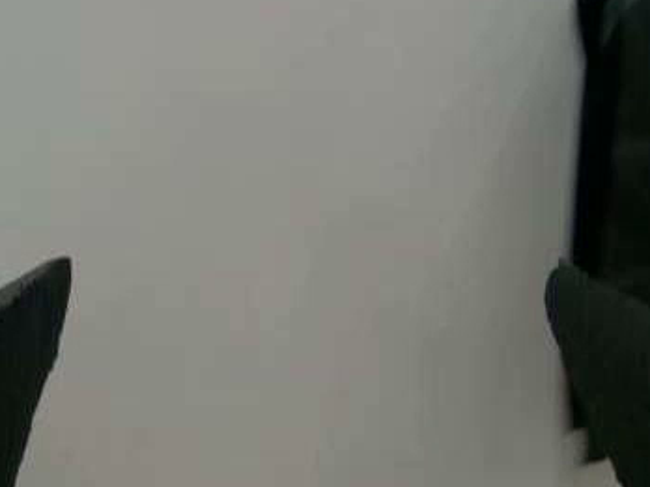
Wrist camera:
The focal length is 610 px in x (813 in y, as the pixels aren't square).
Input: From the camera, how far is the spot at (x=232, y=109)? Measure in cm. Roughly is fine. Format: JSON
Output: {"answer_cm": 48}
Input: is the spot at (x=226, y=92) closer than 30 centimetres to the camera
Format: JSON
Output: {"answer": false}
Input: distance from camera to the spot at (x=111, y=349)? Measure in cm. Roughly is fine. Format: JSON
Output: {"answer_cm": 53}
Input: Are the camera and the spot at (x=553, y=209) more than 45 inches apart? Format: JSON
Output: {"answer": false}
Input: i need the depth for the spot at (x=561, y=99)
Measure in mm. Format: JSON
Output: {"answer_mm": 476}
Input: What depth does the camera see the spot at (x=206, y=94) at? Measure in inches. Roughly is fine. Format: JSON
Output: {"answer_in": 19}
